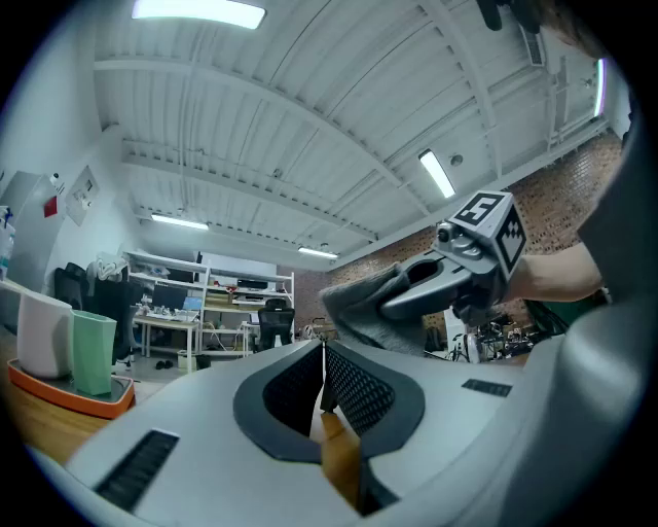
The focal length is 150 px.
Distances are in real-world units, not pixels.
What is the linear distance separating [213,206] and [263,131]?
178.0 centimetres

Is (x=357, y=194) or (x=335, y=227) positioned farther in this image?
(x=335, y=227)

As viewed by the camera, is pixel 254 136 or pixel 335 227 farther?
pixel 335 227

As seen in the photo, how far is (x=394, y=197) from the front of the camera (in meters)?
2.714

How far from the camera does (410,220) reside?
347.5cm

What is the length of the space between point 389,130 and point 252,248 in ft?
12.250

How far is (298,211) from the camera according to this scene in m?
2.707

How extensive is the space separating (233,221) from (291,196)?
56.97 inches

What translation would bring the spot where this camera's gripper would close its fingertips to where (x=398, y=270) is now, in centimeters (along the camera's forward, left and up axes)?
(5.0, -6.8, 4.5)

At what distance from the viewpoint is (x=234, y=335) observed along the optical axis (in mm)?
2557

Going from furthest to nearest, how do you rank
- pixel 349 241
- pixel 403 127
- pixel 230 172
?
pixel 349 241 → pixel 230 172 → pixel 403 127

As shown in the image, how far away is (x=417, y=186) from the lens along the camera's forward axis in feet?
7.880

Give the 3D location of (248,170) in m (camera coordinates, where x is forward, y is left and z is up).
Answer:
(1.918, 1.166, 1.344)

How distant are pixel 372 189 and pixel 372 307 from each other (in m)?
2.825

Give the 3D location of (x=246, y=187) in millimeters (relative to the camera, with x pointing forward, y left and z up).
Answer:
(2131, 1288, 1173)

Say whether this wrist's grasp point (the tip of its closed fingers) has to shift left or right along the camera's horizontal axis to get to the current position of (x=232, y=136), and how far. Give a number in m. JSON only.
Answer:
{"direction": "left", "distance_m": 1.165}

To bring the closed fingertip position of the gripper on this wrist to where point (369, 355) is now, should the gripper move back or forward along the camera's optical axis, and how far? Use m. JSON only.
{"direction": "back", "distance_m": 0.034}

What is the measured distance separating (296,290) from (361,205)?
4.125 m

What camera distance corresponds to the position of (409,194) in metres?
2.396

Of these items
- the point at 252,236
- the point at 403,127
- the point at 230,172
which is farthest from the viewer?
the point at 252,236

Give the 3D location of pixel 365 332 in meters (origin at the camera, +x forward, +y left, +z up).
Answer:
(0.160, -0.041, -0.078)

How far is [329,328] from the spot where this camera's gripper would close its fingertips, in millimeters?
4862

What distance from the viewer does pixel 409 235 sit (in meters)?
3.327

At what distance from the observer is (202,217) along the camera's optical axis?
8.643 ft

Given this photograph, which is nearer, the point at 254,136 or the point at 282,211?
the point at 254,136

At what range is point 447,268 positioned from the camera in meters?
0.149

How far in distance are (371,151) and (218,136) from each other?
1.986 metres
